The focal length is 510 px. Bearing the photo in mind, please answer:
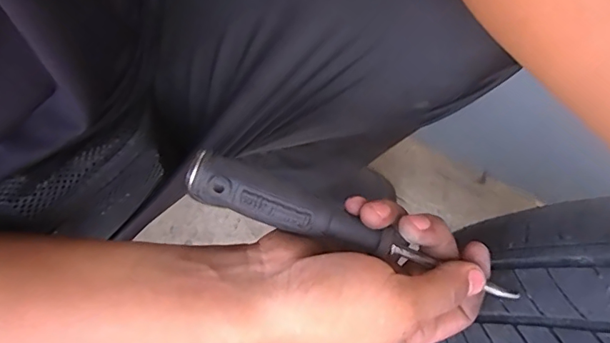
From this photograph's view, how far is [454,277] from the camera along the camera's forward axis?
26.8 centimetres

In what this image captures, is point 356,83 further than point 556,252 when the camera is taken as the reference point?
Yes

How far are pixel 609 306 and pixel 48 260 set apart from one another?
28.8 cm

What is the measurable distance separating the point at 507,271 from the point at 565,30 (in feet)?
0.518

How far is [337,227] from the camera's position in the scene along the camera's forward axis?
28.2 cm

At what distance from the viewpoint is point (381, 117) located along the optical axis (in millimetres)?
372

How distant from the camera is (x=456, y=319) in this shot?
294 mm

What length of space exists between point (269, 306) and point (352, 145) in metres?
0.309

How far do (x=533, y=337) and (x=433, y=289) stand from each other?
0.070 m

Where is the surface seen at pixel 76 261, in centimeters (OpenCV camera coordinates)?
(-12.2, 4.8, 27.1)

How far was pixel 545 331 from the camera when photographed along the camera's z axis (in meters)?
0.272

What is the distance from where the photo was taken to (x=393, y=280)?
251 mm

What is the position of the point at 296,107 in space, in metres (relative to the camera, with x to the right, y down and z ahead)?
(-0.006, -0.045, 0.361)

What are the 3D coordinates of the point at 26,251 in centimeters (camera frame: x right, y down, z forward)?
(-15.0, 4.3, 27.5)

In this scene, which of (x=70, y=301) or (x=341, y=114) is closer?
(x=70, y=301)

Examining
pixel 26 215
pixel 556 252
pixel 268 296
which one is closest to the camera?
pixel 268 296

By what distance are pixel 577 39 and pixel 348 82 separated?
0.161m

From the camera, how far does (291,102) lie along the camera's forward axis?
0.360 m

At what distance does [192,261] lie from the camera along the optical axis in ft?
0.891

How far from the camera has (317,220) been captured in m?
0.277

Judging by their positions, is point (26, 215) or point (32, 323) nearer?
point (32, 323)

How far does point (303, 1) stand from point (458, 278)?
0.641 ft

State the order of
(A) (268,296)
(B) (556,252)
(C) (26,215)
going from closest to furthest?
(A) (268,296) < (B) (556,252) < (C) (26,215)
